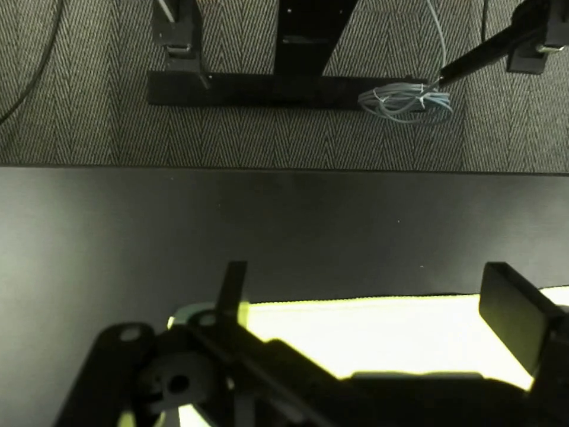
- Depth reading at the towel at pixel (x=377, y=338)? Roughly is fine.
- about 32 centimetres
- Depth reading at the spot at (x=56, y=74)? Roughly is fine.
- about 99 centimetres
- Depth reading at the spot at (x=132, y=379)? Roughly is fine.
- about 9 centimetres
